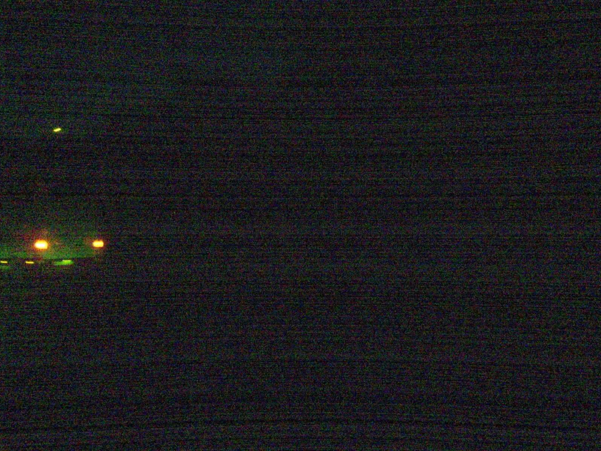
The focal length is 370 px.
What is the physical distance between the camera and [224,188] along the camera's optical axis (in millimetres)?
24153

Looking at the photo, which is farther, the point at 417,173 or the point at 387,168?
the point at 387,168

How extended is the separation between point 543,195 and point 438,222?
404cm

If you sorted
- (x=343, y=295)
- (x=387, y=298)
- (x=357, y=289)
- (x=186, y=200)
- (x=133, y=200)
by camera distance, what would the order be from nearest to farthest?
(x=387, y=298), (x=343, y=295), (x=357, y=289), (x=186, y=200), (x=133, y=200)

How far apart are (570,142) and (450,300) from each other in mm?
8613

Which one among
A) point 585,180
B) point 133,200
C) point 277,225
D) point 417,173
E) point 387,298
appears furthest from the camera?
point 133,200

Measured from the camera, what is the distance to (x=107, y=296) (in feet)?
31.0

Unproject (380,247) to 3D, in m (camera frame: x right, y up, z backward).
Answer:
(3.64, -0.97, -16.67)

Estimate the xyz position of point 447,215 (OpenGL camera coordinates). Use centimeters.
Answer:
(669, 45, -1663)

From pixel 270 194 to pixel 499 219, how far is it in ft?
43.5

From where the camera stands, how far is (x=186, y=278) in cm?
1356

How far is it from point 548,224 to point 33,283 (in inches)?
709

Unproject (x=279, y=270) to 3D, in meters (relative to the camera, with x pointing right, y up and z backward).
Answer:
(-0.84, -1.71, -14.61)

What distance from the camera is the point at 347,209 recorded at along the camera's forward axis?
65.6 ft

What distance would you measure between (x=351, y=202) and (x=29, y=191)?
31380mm

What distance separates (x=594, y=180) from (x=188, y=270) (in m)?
16.1

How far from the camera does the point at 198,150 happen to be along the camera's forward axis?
2782cm

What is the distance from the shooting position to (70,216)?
1171cm

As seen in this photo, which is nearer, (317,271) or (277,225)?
(317,271)

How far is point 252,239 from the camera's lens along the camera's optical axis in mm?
21284

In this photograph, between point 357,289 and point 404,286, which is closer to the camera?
point 357,289

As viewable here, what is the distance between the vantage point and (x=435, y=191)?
1648cm

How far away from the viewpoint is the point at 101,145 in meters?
46.9
